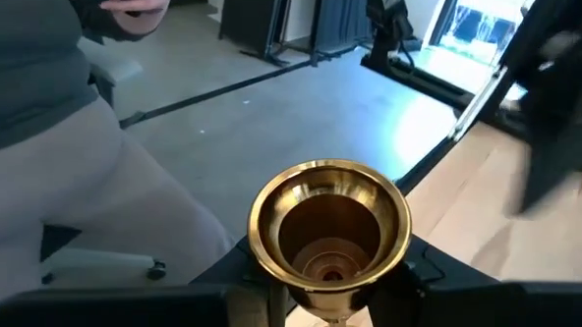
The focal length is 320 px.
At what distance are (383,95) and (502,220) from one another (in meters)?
2.216

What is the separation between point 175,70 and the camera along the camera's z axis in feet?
7.573

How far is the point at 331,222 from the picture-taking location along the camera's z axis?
0.290ft

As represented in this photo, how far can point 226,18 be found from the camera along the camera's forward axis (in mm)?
2805

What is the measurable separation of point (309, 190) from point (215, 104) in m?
2.053

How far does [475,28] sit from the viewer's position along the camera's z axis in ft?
10.431

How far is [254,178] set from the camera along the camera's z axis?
1594 millimetres

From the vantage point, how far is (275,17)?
260.4 centimetres

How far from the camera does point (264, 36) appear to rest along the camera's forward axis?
265.9cm

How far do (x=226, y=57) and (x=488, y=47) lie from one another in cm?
261.7

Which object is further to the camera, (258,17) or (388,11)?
(258,17)

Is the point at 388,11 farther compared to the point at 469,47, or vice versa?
the point at 469,47

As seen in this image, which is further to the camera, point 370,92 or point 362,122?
point 370,92

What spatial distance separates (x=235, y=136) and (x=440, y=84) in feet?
4.292

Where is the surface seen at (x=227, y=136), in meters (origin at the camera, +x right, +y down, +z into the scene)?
(-0.357, -0.150, 1.807)

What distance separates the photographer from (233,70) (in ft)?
8.040

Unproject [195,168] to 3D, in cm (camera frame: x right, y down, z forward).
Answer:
(-47.4, 2.4, 158.5)
